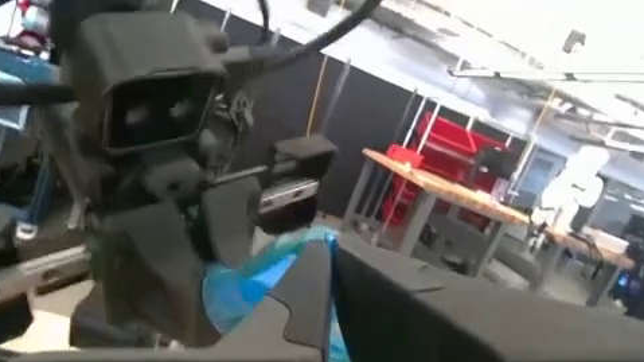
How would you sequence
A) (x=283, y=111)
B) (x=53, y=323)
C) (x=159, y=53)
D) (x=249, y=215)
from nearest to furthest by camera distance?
(x=159, y=53)
(x=249, y=215)
(x=53, y=323)
(x=283, y=111)

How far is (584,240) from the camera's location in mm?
3164

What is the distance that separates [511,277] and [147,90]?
12.239ft

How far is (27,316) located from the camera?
0.161 meters

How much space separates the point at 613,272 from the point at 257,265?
3803 mm

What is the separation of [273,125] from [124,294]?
13.701ft

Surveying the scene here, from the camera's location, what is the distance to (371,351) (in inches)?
2.47

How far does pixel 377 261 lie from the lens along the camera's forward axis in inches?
3.17

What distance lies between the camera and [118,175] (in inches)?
6.80

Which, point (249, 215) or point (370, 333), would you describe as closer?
point (370, 333)

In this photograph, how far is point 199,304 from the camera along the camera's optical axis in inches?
6.08

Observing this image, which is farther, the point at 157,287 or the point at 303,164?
the point at 303,164

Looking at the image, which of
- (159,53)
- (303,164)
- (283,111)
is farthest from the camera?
(283,111)

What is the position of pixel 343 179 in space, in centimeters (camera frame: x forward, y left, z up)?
(437.0, -19.9, 1.3)

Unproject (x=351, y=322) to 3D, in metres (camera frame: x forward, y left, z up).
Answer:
(0.076, -0.005, -0.024)

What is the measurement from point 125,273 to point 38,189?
95.28 inches

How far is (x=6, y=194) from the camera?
2.155 m

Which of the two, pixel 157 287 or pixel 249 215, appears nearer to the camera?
pixel 157 287

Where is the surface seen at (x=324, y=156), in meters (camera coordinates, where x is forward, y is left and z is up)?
(0.227, -0.001, 0.013)

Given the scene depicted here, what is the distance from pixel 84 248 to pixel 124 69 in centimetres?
7.6

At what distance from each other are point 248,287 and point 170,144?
0.081 metres

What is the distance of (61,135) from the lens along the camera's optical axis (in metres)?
0.197

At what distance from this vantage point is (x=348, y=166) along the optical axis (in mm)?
4361
